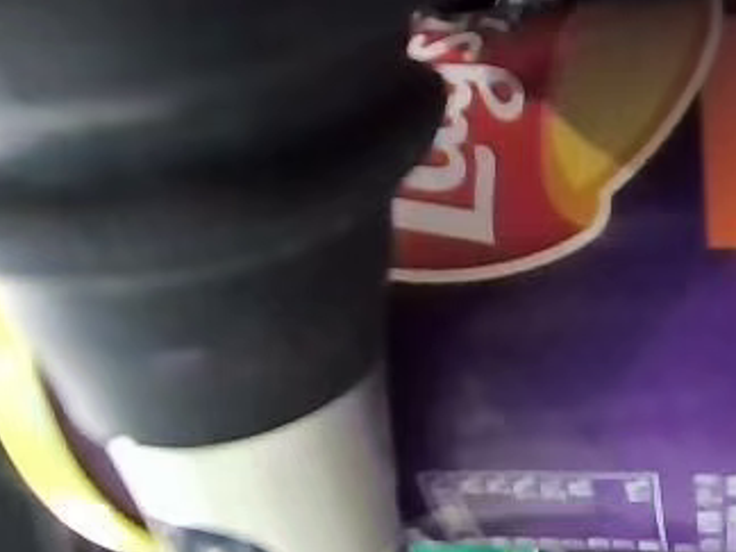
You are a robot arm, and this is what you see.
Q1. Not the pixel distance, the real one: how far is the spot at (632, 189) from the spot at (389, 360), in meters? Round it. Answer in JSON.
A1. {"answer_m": 0.03}

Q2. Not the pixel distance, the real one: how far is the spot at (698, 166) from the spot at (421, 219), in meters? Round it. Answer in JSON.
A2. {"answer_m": 0.03}

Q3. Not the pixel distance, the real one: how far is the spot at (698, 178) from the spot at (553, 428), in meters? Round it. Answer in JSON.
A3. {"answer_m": 0.03}

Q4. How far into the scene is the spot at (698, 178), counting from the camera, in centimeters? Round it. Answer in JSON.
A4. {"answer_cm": 7}

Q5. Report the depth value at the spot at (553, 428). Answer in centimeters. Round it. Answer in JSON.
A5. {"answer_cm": 7}

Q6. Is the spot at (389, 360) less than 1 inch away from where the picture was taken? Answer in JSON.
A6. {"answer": false}

